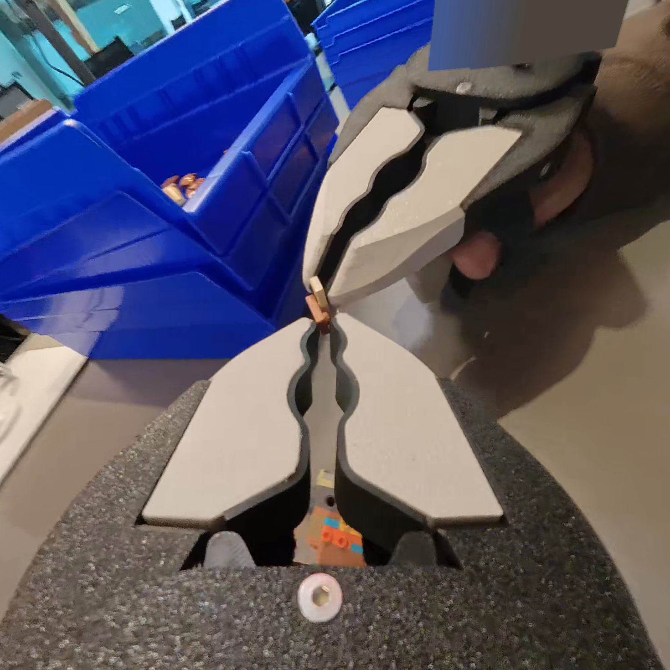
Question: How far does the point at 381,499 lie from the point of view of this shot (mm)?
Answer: 66mm, roughly.

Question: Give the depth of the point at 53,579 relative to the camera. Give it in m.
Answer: Roughly 0.053m.

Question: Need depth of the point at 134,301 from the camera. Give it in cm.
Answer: 24.5cm from the camera.

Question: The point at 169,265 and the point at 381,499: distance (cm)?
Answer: 18.8cm

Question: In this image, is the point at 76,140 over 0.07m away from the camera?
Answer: yep

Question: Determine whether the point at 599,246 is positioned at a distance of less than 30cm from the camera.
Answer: yep

